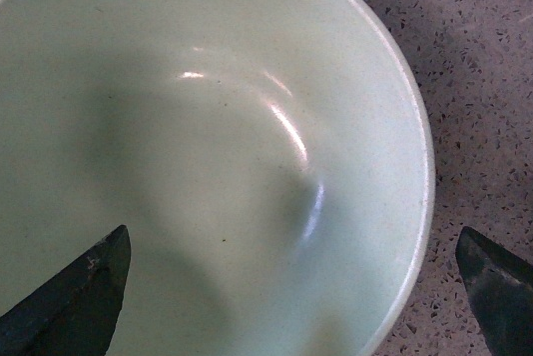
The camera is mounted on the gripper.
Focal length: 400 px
the green bowl at 182,152 L/R = left
the green bowl at 182,152 distance to camera (inches) = 6.1
